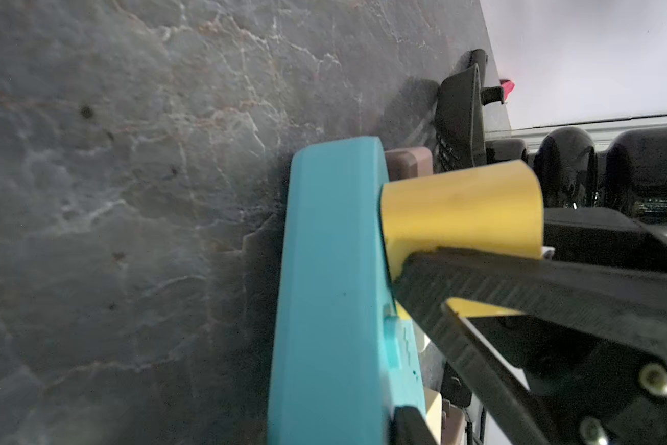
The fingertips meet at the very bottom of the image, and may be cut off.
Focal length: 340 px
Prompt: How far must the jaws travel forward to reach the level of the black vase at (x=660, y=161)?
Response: The black vase at (x=660, y=161) lies ahead of the gripper tips, along the gripper axis, by 8.4 inches.

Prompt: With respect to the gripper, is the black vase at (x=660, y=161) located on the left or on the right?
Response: In the photo, the black vase at (x=660, y=161) is found to the right of the gripper.

